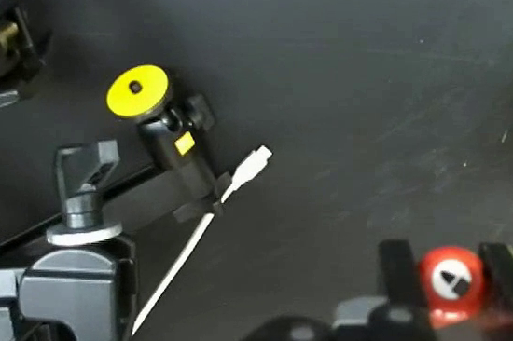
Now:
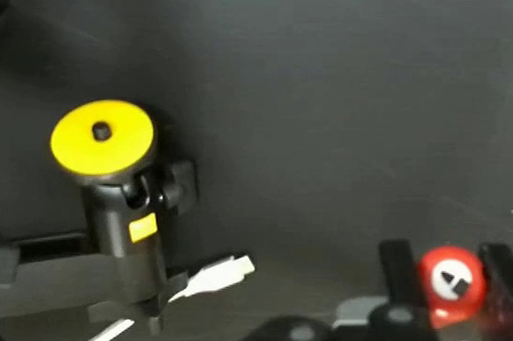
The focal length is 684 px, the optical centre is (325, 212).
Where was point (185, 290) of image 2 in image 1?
[231, 185]
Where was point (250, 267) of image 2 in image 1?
[269, 153]
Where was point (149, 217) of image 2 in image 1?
[186, 135]
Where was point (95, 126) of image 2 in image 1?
[130, 84]
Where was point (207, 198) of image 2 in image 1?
[221, 115]
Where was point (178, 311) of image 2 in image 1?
[235, 206]
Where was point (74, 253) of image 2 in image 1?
[149, 177]
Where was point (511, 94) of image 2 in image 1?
out of view
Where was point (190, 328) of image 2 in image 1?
[248, 216]
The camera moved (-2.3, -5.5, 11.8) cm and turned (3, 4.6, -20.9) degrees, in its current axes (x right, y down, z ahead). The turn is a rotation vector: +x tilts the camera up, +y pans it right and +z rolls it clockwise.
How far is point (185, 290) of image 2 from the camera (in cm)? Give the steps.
In image 1: (231, 185)
Lens distortion: small
Without the rotation = (231, 185) rotated by (-3, -4.6, 20.9) degrees = (185, 178)
Parallax in y = 178 - 290 = -112 px
Pixels from centre = 178 - 212 = -34 px
Depth = (focal length × move down - pixels from centre × move ahead) / parallax = (684 × (-5.5) - (-34) × 11.8) / (-112) = (-3762 - (-401.2)) / (-112) = -3360.8 / (-112) = 30.0 cm
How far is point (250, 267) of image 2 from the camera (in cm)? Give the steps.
In image 1: (269, 153)
Lens distortion: small
Without the rotation = (269, 153) rotated by (-3, -4.6, 20.9) degrees = (233, 162)
Parallax in y = 162 - 267 = -105 px
Pixels from centre = 162 - 212 = -50 px
Depth = (focal length × move down - pixels from centre × move ahead) / parallax = (684 × (-5.5) - (-50) × 11.8) / (-105) = (-3762 - (-590)) / (-105) = -3172 / (-105) = 30.2 cm
